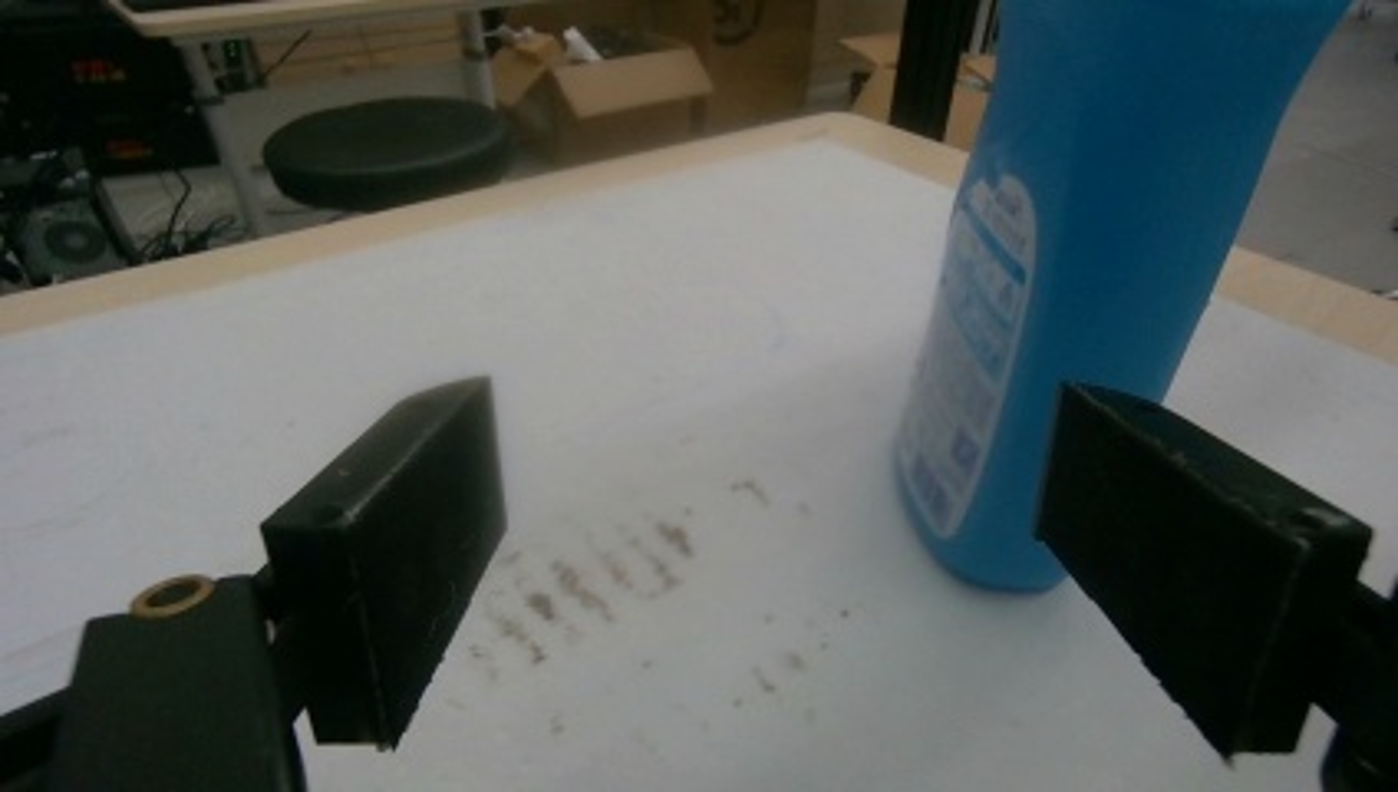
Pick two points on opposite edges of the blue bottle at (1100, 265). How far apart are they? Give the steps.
Physical size ~ 6.2 cm
Edges: (957, 198), (1202, 313)
Apparent size = sqrt((1202 - 957)**2 + (313 - 198)**2) = 271 px
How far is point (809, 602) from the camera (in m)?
0.206
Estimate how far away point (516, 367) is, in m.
0.296
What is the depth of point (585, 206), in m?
0.428
